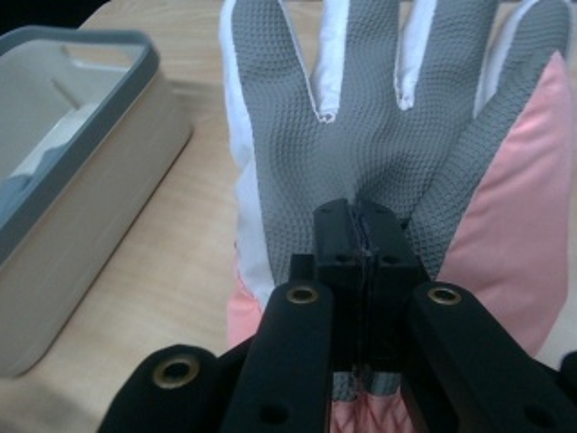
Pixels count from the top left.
**Question:** Tell me: the glove @ (381, 109) or the grey-rimmed bin @ (45, 181), which is nearer the camera?
1. the glove
2. the grey-rimmed bin
**Answer:** 1

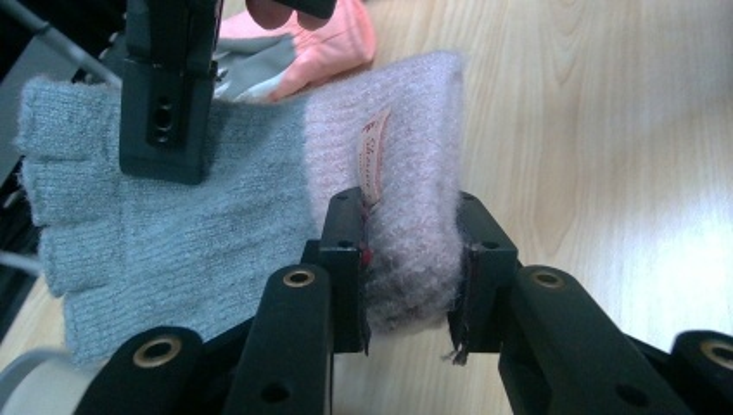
**Question:** Tell me: the surface at (538, 104) or the surface at (709, 389), which is nearer the camera?
1. the surface at (709, 389)
2. the surface at (538, 104)
**Answer:** 1

